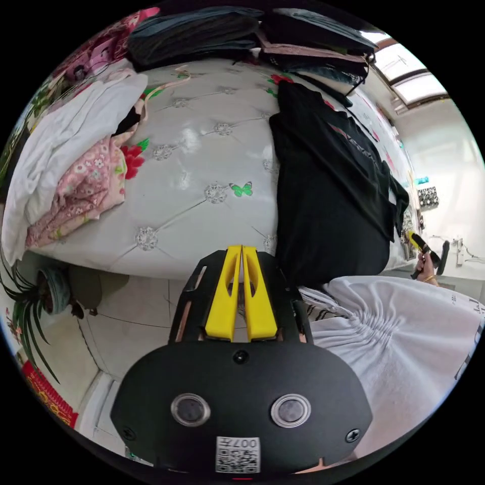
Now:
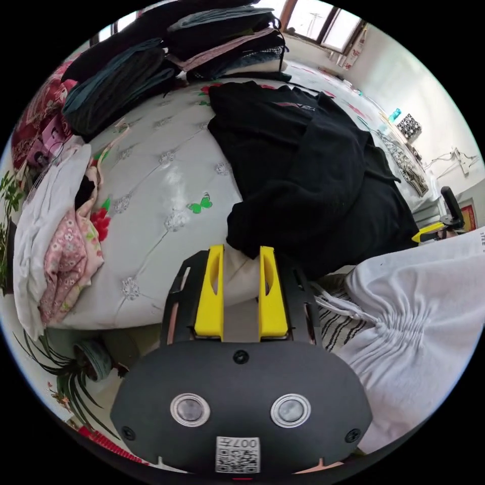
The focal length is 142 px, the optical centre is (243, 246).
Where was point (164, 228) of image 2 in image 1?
[204, 195]
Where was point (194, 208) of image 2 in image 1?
[236, 190]
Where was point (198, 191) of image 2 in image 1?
[243, 176]
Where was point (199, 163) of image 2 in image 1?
[251, 150]
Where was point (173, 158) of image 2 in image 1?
[229, 133]
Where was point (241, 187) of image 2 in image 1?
[279, 191]
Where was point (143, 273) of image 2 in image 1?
[167, 229]
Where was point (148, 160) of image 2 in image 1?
[203, 121]
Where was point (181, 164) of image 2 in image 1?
[234, 142]
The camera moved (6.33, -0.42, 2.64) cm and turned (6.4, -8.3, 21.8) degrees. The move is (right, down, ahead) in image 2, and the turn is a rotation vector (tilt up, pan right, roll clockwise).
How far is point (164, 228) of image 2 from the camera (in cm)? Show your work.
Match in image 1: (204, 195)
Lens distortion: too large to triangulate
Estimated depth ~ 18.4 cm
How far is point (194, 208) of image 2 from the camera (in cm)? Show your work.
Match in image 1: (236, 190)
Lens distortion: small
Without the rotation = (236, 190) rotated by (-6.4, 8.3, -21.8) degrees = (239, 210)
Disparity in x = 239 - 194 = 45 px
Pixels from centre = 239 - 243 = -4 px
Depth = (focal length * move right - pixels from centre * move ahead) / disparity = (142 * 6.33 - (-4) * 2.64) / 45 = (898.86 - (-10.56)) / 45 = 909.42 / 45 = 20.2 cm
